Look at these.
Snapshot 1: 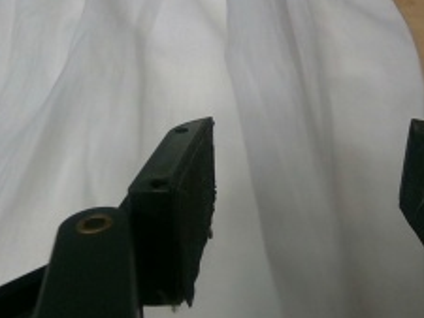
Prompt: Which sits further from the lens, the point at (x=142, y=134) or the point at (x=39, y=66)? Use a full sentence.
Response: Measured from the camera, the farther of the point at (x=39, y=66) and the point at (x=142, y=134) is the point at (x=39, y=66).

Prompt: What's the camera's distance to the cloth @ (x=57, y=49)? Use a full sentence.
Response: Measured from the camera, the cloth @ (x=57, y=49) is 225 millimetres away.

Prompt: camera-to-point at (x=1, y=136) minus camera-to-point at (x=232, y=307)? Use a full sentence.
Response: The depth of the point at (x=1, y=136) exceeds that of the point at (x=232, y=307) by 62 millimetres.

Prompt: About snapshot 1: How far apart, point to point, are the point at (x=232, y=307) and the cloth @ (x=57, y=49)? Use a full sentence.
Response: The distance from the point at (x=232, y=307) to the cloth @ (x=57, y=49) is 164 millimetres.

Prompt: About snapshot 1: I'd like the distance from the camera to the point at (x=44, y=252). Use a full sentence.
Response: The distance between the lens and the point at (x=44, y=252) is 162 millimetres.

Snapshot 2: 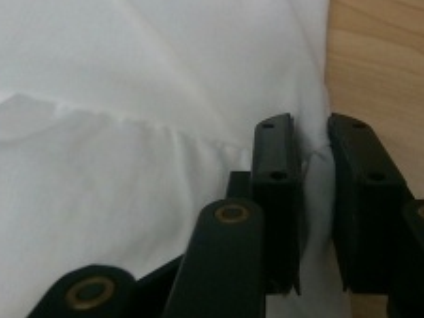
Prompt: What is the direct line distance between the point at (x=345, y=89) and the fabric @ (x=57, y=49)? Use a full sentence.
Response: From the point at (x=345, y=89) to the fabric @ (x=57, y=49) it is 99 millimetres.

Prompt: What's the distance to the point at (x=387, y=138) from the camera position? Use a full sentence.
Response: The distance from the camera to the point at (x=387, y=138) is 110 millimetres.

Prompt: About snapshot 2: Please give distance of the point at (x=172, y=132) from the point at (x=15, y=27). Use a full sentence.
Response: distance from the point at (x=172, y=132) to the point at (x=15, y=27) is roughly 88 millimetres

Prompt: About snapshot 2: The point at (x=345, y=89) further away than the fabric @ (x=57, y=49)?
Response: No

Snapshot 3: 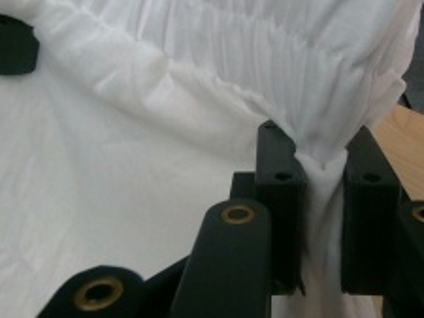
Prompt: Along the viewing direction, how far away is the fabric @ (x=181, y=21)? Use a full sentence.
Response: The estimated depth of the fabric @ (x=181, y=21) from the camera is 116 millimetres.

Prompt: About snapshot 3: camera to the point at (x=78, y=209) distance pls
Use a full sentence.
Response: The distance from the camera to the point at (x=78, y=209) comes out to 154 millimetres.

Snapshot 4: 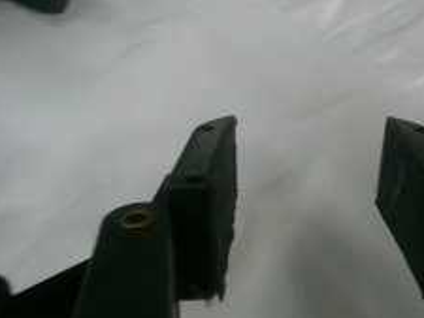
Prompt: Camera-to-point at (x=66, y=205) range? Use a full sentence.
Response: The distance between the lens and the point at (x=66, y=205) is 185 millimetres.

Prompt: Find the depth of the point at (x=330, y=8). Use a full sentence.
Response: The range from the camera to the point at (x=330, y=8) is 222 millimetres.

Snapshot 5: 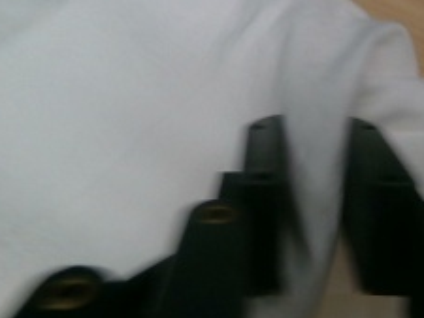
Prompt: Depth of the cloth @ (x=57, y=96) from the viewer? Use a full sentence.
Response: The range from the camera to the cloth @ (x=57, y=96) is 184 millimetres.

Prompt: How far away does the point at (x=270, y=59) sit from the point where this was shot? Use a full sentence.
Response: The z-distance from the camera to the point at (x=270, y=59) is 162 millimetres.

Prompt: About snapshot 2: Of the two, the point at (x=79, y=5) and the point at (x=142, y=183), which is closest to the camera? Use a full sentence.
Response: The point at (x=79, y=5) and the point at (x=142, y=183) differ in depth, and the closer of them is the point at (x=142, y=183).

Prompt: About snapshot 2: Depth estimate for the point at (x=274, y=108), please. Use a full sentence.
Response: From the lens, the point at (x=274, y=108) is about 109 millimetres away.

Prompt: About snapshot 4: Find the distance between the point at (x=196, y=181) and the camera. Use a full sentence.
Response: Looking through the camera, the point at (x=196, y=181) is about 79 millimetres away.

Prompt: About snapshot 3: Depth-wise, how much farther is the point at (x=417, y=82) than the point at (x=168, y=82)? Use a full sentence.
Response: The range offset of the point at (x=417, y=82) beyond the point at (x=168, y=82) is 1120 millimetres.

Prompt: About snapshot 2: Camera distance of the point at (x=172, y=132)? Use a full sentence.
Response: The depth of the point at (x=172, y=132) is 117 millimetres.

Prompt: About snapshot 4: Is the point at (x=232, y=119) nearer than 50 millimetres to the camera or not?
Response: No

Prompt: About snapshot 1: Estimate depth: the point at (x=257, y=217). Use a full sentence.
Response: Along the camera's viewing axis, the point at (x=257, y=217) is 150 millimetres out.

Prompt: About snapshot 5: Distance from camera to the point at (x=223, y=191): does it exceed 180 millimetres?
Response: No

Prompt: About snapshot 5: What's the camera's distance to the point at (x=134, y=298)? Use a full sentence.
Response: In camera coordinates, the point at (x=134, y=298) has a depth of 67 millimetres.

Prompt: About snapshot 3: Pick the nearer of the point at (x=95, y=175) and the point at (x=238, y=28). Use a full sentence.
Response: Between the point at (x=95, y=175) and the point at (x=238, y=28), the lens is nearest to the point at (x=238, y=28).

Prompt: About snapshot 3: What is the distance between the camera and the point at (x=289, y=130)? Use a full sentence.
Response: The distance from the camera to the point at (x=289, y=130) comes out to 89 millimetres.

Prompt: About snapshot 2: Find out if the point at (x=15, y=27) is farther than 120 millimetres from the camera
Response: Yes

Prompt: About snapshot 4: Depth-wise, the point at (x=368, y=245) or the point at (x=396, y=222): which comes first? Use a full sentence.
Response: In the depth comparison of the point at (x=368, y=245) and the point at (x=396, y=222), the closer one is the point at (x=396, y=222).

